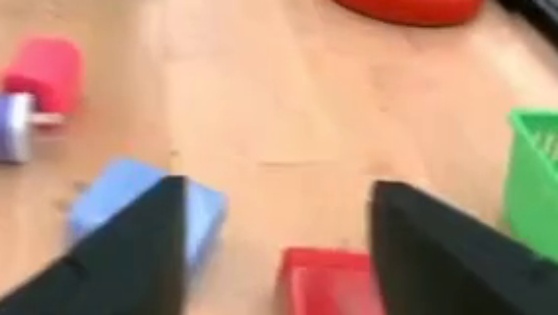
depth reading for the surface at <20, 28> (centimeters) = 40.5
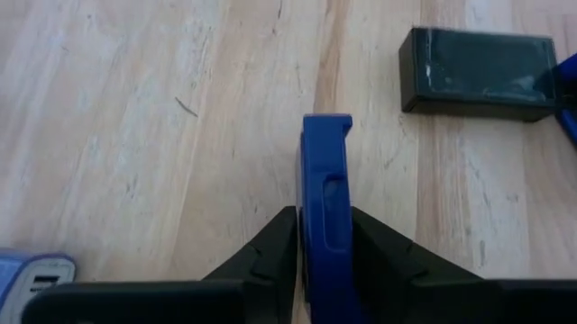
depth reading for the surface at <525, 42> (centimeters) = 11.9
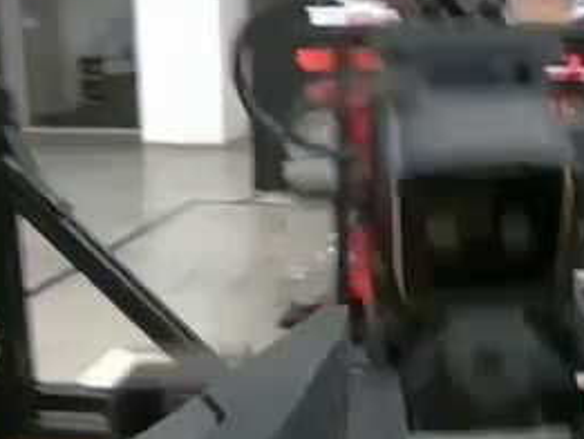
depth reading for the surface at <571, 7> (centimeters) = 198.3
